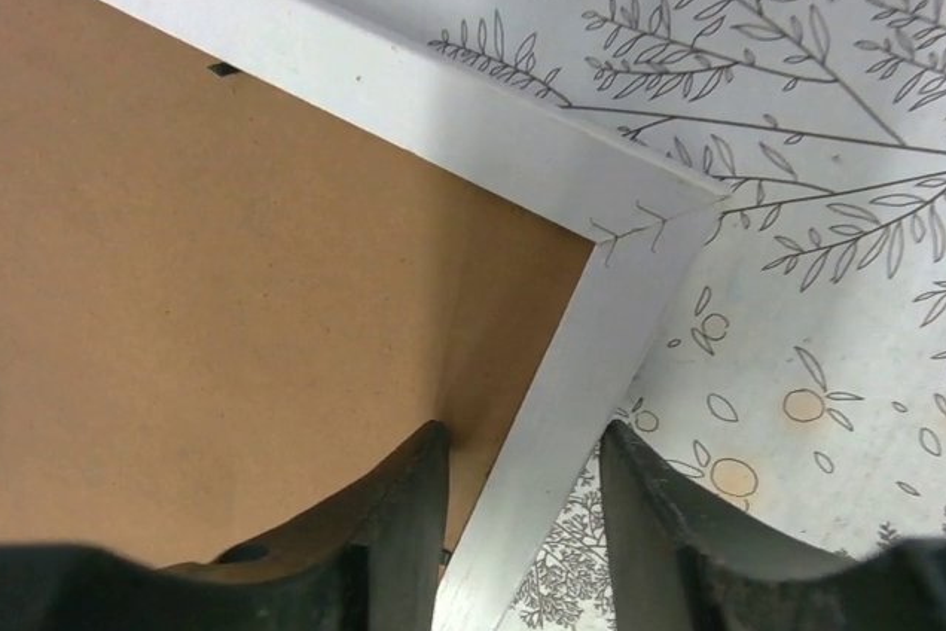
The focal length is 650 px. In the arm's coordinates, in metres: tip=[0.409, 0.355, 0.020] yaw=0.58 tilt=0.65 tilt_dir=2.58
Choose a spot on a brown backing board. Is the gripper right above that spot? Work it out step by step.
Brown backing board: pixel (208, 289)
Where the gripper would land: (526, 432)
Error right in the picture: about -0.084 m
Error up in the picture: about 0.031 m
Picture right, in the arm's axes = (cos(yaw), sin(yaw)) = (cos(0.58), sin(0.58)) = (0.836, 0.548)
Picture up, in the arm's axes = (-sin(yaw), cos(yaw)) = (-0.548, 0.836)
Move = error right * picture right + error up * picture up = -0.084 * (0.836, 0.548) + 0.031 * (-0.548, 0.836) = (-0.087, -0.020) m
Target = tip + move = (0.409, 0.355) + (-0.087, -0.020) = (0.322, 0.335) m
Distance to move = sqrt((-0.087)^2 + (-0.020)^2) = 0.089 m
Lined up (within 0.02 m)? 0.089 >= 0.02, so no
